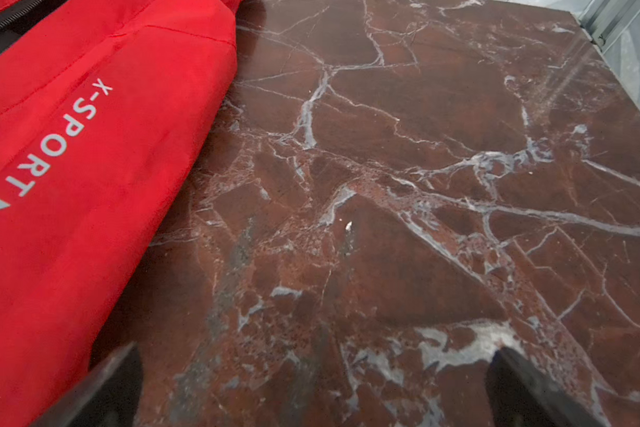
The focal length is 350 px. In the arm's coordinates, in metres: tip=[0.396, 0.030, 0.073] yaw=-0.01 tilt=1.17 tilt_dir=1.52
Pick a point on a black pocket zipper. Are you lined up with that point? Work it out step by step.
Black pocket zipper: at (5, 25)
Where the gripper would land if lowered vertically: (289, 404)
Error right in the picture ≈ -0.160 m
Error up in the picture ≈ 0.151 m
Picture right, in the arm's axes = (cos(yaw), sin(yaw)) = (cos(-0.01), sin(-0.01)) = (1.000, -0.010)
Picture up, in the arm's axes = (-sin(yaw), cos(yaw)) = (0.010, 1.000)
Move = error right * picture right + error up * picture up = -0.160 * (1.000, -0.010) + 0.151 * (0.010, 1.000) = (-0.158, 0.153) m
Target = tip + move = (0.396, 0.030) + (-0.158, 0.153) = (0.238, 0.183) m
Distance to move = sqrt((-0.158)^2 + 0.153^2) = 0.220 m
Lined up (within 0.02 m)? 0.220 >= 0.02, so no
